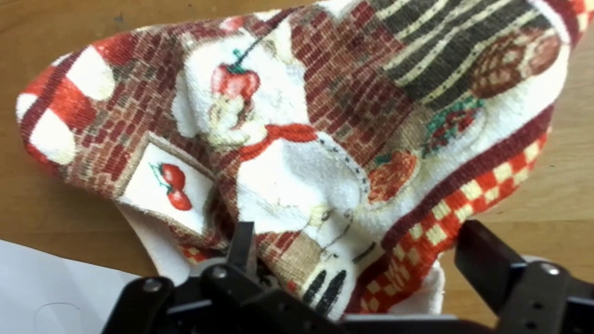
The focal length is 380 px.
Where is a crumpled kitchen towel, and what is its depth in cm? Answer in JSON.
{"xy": [275, 173], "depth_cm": 20.2}
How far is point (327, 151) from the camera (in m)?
0.197
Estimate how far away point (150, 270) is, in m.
0.285
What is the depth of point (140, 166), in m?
0.212
